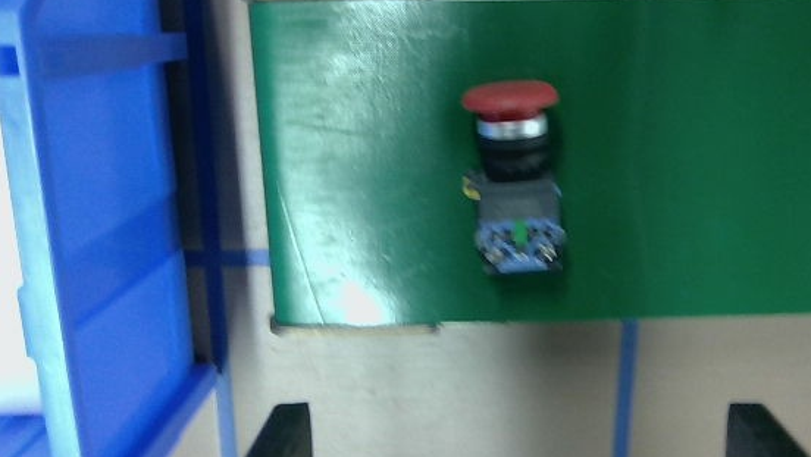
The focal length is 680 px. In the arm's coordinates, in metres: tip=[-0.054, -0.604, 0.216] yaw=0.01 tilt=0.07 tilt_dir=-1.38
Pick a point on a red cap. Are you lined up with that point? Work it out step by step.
Red cap: at (503, 102)
Spot straight below the gripper: (499, 246)
Error right in the image ~ 0.003 m
Error up in the image ~ 0.064 m
Image right, in the arm's axes = (cos(yaw), sin(yaw)) = (cos(0.01), sin(0.01)) = (1.000, 0.010)
Image up, in the arm's axes = (-sin(yaw), cos(yaw)) = (-0.010, 1.000)
Move = error right * image right + error up * image up = 0.003 * (1.000, 0.010) + 0.064 * (-0.010, 1.000) = (0.002, 0.064) m
New position = tip + move = (-0.054, -0.604) + (0.002, 0.064) = (-0.052, -0.540) m
Length of the move = sqrt(0.002**2 + 0.064**2) = 0.064 m
Lined up (within 0.02 m)? 0.064 >= 0.02, so no
